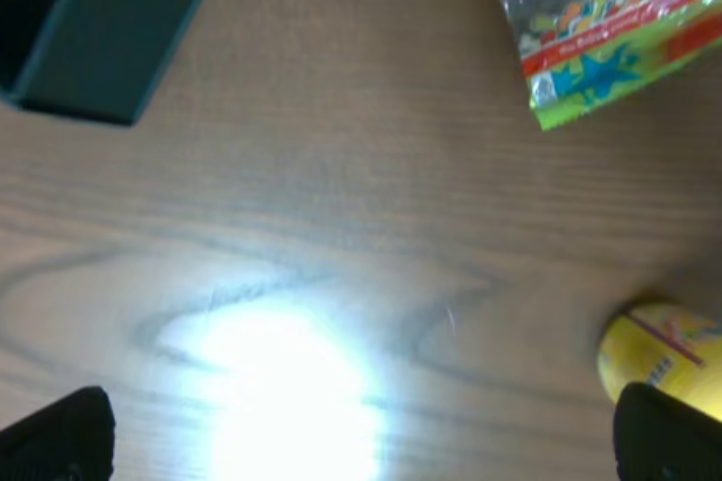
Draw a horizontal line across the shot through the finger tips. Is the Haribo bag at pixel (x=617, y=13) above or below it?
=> above
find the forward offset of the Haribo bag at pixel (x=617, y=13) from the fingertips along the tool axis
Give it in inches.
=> 6.1 inches
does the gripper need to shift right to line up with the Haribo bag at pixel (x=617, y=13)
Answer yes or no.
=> yes
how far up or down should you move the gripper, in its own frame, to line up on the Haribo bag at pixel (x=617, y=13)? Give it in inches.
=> up: 2.6 inches
